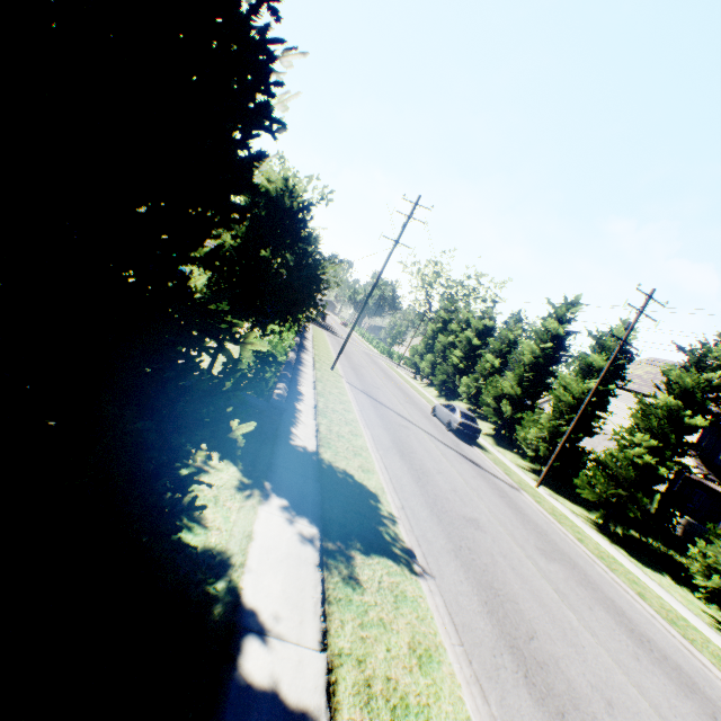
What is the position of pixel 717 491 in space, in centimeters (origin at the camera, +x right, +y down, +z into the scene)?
(2259, 832, 2284)

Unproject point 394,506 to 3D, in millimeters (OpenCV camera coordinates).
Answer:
(841, 3569, 8820)

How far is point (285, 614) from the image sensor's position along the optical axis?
14.6 feet

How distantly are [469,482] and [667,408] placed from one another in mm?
10531

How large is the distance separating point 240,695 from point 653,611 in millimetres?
12959

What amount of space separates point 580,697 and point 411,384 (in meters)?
34.5

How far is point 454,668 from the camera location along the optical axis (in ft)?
16.2

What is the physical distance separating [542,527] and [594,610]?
4.60 metres

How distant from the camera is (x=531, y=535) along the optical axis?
39.4ft

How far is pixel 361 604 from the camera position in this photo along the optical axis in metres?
5.21

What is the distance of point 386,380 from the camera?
3359 centimetres

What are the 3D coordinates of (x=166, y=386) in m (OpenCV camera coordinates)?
(-1.77, 0.24, 3.28)

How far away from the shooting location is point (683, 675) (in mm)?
8109

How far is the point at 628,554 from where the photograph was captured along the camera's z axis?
15867 mm

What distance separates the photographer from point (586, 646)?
7285 millimetres

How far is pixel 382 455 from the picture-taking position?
40.7 feet

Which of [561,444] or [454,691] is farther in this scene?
[561,444]

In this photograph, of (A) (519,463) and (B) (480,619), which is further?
(A) (519,463)

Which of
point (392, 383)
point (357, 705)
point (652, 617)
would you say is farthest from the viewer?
point (392, 383)

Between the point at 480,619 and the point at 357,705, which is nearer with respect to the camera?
the point at 357,705

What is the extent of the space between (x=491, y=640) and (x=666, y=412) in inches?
627

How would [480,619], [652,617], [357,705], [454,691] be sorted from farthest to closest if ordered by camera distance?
[652,617] > [480,619] > [454,691] > [357,705]

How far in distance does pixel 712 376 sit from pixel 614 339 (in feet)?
19.6
